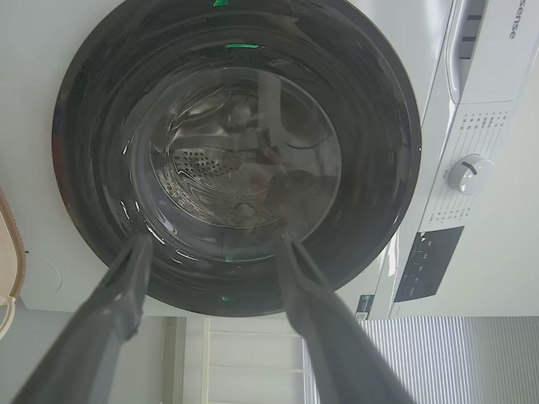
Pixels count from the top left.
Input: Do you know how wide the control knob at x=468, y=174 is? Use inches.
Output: Somewhere near 2 in.
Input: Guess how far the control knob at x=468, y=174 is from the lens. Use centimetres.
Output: The camera is 42 cm from the control knob at x=468, y=174.
